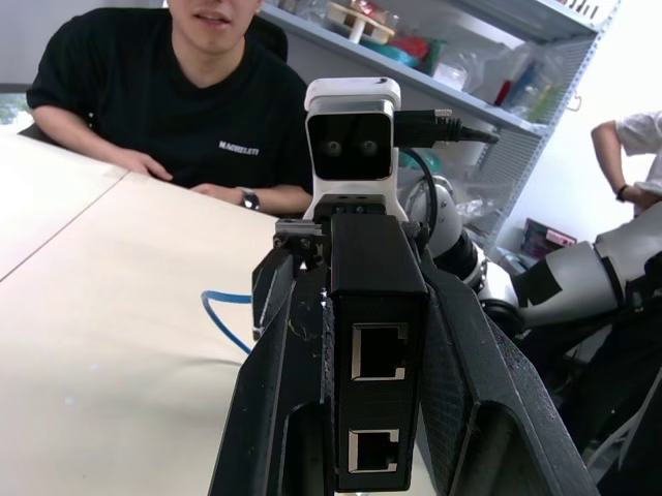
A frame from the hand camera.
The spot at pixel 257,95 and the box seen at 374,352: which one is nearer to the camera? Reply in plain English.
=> Between the spot at pixel 257,95 and the box seen at 374,352, the one more in the foreground is the box seen at 374,352.
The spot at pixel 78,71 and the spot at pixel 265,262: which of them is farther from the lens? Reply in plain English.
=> Between the spot at pixel 78,71 and the spot at pixel 265,262, the greater distance from the camera belongs to the spot at pixel 78,71.
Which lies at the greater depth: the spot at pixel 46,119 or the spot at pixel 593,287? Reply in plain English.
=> Of the spot at pixel 46,119 and the spot at pixel 593,287, the more distant from the viewpoint is the spot at pixel 46,119.
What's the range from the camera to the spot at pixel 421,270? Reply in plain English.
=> From the look of it, the spot at pixel 421,270 is 9 centimeters from the camera.
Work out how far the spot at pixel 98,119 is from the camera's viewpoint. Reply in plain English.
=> The spot at pixel 98,119 lies at roughly 79 centimeters from the camera.
